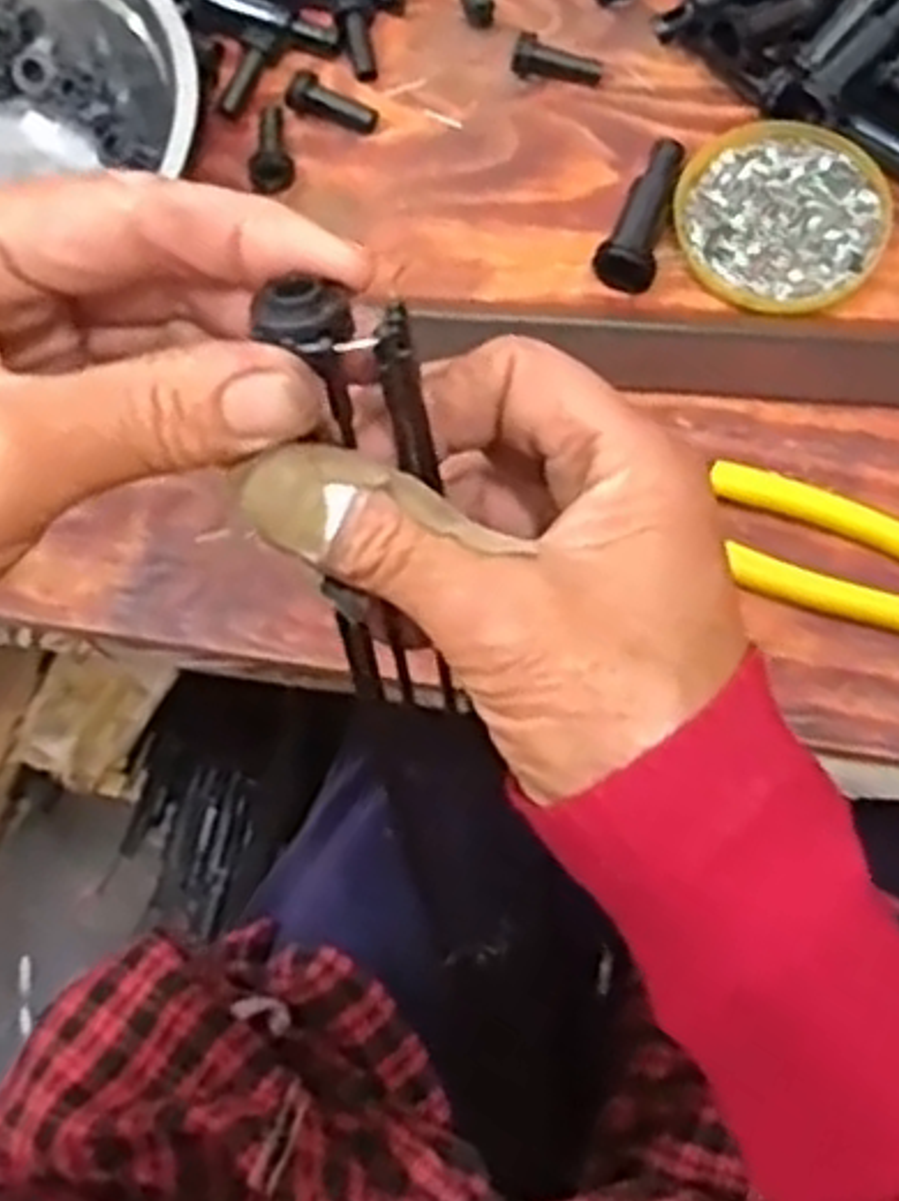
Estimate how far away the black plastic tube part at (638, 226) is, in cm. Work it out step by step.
Edge pixels: (666, 138), (615, 292)
True size ~ 6.4 cm
Size in the image = sqrt((666 - 615)**2 + (292 - 138)**2) = 162 px
Focal length ~ 1360 px
Depth = focal length * true size / size in the image = 1360 * 6.4 / 162 = 53.7 cm
